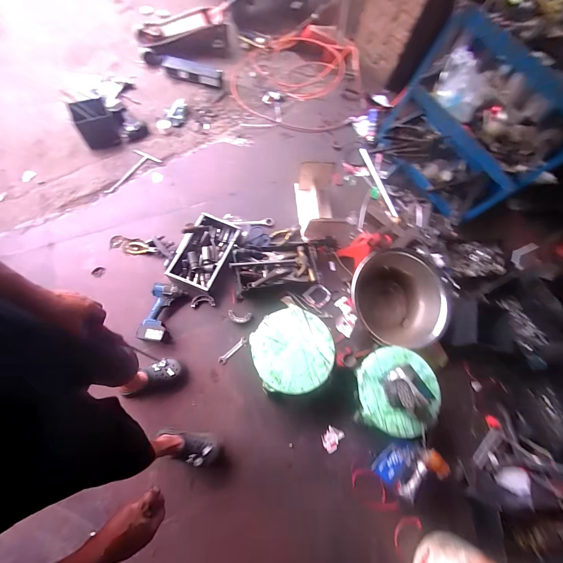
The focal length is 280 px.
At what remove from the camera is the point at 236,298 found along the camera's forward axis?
124.7cm

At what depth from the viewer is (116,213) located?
1.400m

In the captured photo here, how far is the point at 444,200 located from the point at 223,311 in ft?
4.107

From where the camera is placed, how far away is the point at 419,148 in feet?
5.156

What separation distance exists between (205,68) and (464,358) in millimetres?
2390

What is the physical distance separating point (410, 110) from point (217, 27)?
1582mm

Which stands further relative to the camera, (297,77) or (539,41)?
(297,77)

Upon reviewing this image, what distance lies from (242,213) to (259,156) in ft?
1.311

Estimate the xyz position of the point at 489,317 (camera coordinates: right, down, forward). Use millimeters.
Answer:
(857, 149, 1154)

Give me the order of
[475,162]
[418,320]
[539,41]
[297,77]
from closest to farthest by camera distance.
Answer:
[539,41], [418,320], [475,162], [297,77]

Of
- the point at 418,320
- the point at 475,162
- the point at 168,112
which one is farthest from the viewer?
the point at 168,112

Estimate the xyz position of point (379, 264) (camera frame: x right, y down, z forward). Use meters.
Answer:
(0.450, -0.077, 1.294)

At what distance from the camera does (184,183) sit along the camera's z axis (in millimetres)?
1461

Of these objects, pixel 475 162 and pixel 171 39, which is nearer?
pixel 475 162

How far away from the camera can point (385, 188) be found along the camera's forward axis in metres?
1.529

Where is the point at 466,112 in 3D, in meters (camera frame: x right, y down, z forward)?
(0.732, -0.670, 1.111)

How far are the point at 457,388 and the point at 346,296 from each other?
0.651 meters

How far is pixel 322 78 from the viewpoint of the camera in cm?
189.5

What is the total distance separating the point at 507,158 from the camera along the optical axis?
1.157m

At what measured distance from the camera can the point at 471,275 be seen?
1344 mm

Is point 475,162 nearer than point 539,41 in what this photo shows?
No

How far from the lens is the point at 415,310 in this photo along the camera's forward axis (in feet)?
4.207

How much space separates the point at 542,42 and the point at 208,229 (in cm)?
134.3
